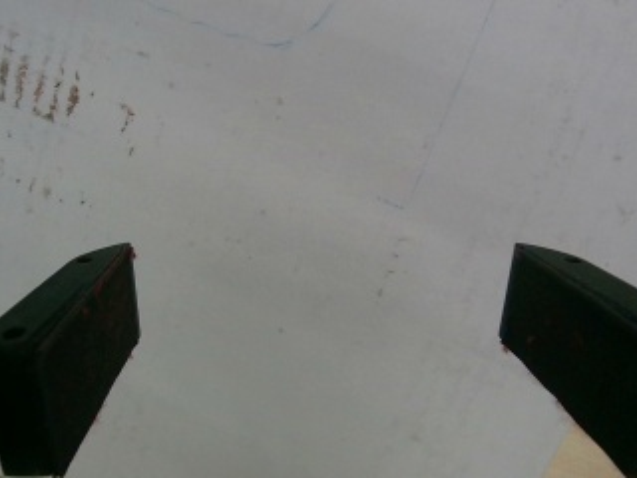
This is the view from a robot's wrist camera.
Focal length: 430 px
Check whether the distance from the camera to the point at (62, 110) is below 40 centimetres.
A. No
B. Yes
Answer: B. Yes
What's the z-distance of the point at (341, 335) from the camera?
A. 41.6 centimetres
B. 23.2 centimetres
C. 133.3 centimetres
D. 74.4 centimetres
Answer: B. 23.2 centimetres
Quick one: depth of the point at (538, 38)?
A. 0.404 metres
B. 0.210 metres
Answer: B. 0.210 metres
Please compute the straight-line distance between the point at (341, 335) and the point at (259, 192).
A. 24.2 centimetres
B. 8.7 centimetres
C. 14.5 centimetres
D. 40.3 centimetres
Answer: B. 8.7 centimetres
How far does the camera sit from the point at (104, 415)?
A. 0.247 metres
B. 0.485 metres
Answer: A. 0.247 metres
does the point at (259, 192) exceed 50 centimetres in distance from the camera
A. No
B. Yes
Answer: A. No
